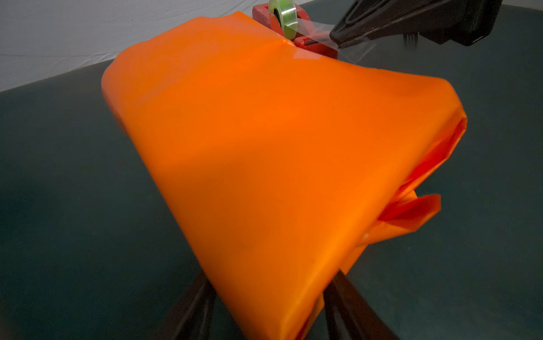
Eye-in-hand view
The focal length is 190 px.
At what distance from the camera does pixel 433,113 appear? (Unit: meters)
Approximately 0.081 m

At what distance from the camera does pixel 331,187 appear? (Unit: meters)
Approximately 0.067 m

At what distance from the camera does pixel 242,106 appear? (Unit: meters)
Approximately 0.097 m

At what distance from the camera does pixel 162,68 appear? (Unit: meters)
Approximately 0.125 m

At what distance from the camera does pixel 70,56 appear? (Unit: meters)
Approximately 0.316 m

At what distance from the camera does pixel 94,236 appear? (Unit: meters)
Approximately 0.148 m

